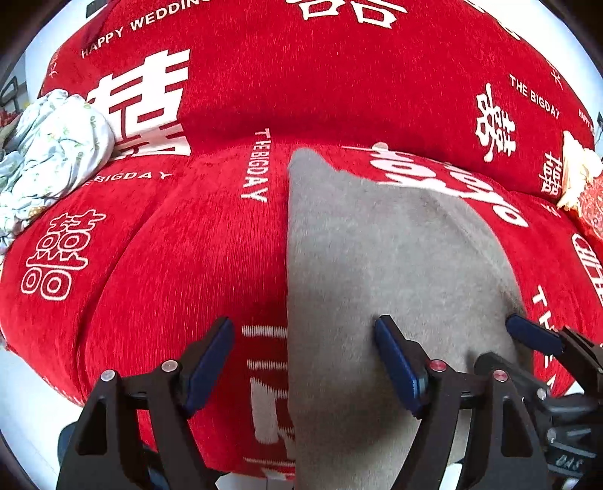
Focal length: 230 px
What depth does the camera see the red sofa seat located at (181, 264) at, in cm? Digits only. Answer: 19.8
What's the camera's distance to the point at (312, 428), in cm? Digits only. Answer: 8.6
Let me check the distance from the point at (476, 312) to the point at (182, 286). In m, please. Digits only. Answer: 0.232
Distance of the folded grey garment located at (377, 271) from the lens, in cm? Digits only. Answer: 14.1
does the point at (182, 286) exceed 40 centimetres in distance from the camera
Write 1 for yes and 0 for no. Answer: 0
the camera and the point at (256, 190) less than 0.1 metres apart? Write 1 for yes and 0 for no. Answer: 0
